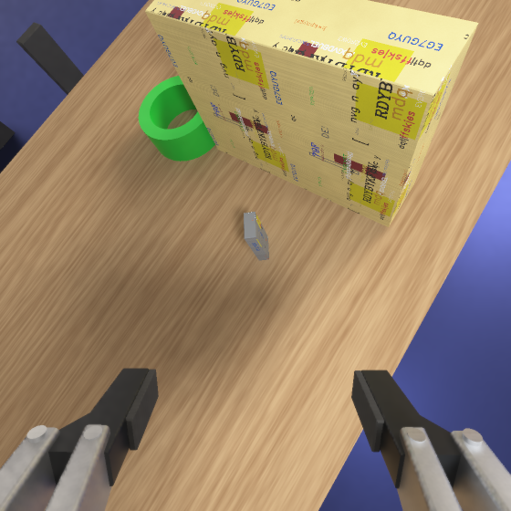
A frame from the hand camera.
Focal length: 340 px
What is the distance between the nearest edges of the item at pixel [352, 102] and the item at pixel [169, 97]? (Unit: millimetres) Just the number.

9

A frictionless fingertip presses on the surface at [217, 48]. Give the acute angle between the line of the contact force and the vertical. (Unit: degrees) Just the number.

90

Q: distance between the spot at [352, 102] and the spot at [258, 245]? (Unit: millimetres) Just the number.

166

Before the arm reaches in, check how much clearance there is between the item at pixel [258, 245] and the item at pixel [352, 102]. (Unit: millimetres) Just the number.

78

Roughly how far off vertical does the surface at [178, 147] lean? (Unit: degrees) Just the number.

0

